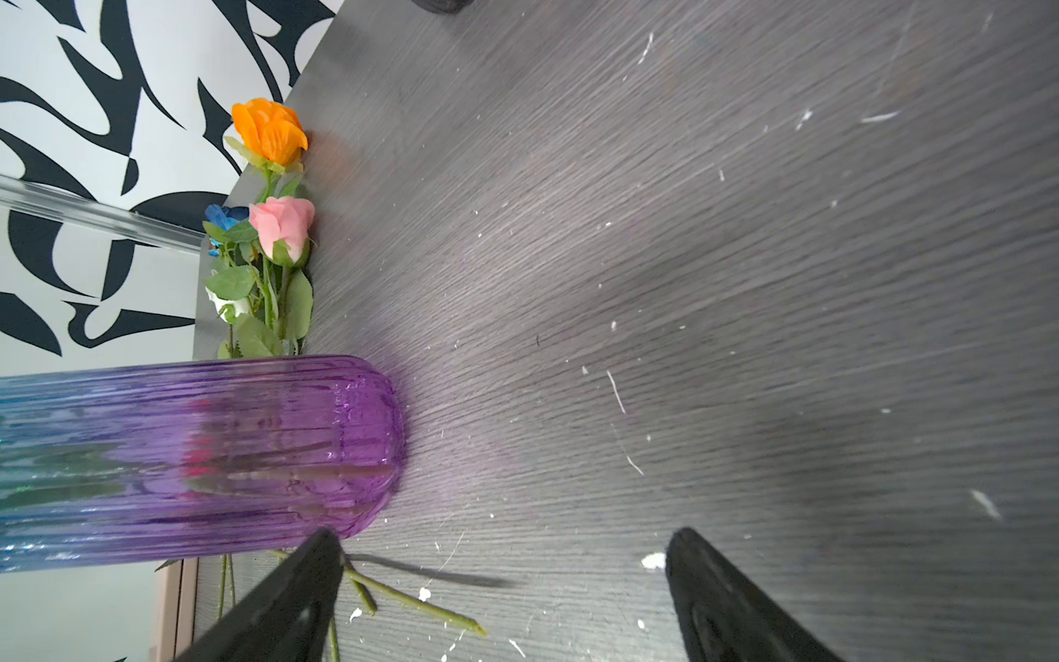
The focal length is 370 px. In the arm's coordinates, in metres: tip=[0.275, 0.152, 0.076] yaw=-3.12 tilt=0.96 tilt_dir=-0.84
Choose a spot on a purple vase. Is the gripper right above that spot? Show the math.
Purple vase: at (182, 460)
Spot straight below the gripper: (620, 502)
Error right in the picture ≈ -0.156 m
Error up in the picture ≈ 0.013 m
Picture right, in the arm's axes = (cos(yaw), sin(yaw)) = (cos(-3.12), sin(-3.12)) = (-1.000, -0.022)
Picture up, in the arm's axes = (-sin(yaw), cos(yaw)) = (0.022, -1.000)
Move = error right × picture right + error up × picture up = -0.156 × (-1.000, -0.022) + 0.013 × (0.022, -1.000) = (0.156, -0.010) m
New position = tip + move = (0.275, 0.152) + (0.156, -0.010) = (0.431, 0.142) m
Distance to move = √(0.156² + (-0.010)²) = 0.156 m
Lined up (within 0.02 m)? 0.156 ≥ 0.02, so no
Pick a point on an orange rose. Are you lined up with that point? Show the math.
Orange rose: at (266, 122)
Spot straight below the gripper: (620, 502)
Error right in the picture ≈ -0.328 m
Error up in the picture ≈ 0.303 m
Picture right, in the arm's axes = (cos(yaw), sin(yaw)) = (cos(-3.12), sin(-3.12)) = (-1.000, -0.022)
Picture up, in the arm's axes = (-sin(yaw), cos(yaw)) = (0.022, -1.000)
Move = error right × picture right + error up × picture up = -0.328 × (-1.000, -0.022) + 0.303 × (0.022, -1.000) = (0.335, -0.296) m
New position = tip + move = (0.275, 0.152) + (0.335, -0.296) = (0.610, -0.144) m
Distance to move = √(0.335² + (-0.296)²) = 0.447 m
Lined up (within 0.02 m)? 0.447 ≥ 0.02, so no
